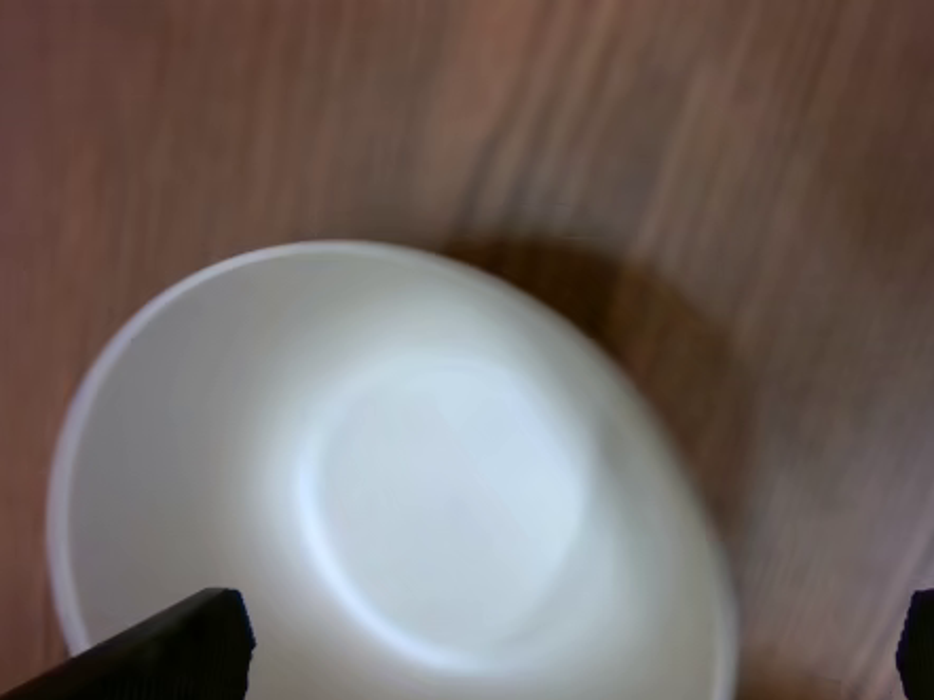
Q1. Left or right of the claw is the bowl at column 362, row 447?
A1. left

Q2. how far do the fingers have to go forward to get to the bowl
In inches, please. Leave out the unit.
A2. 4.6

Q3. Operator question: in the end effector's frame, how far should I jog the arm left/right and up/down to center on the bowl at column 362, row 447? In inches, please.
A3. 2.6 left and 1.6 down

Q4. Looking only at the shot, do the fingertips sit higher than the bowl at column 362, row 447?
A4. no

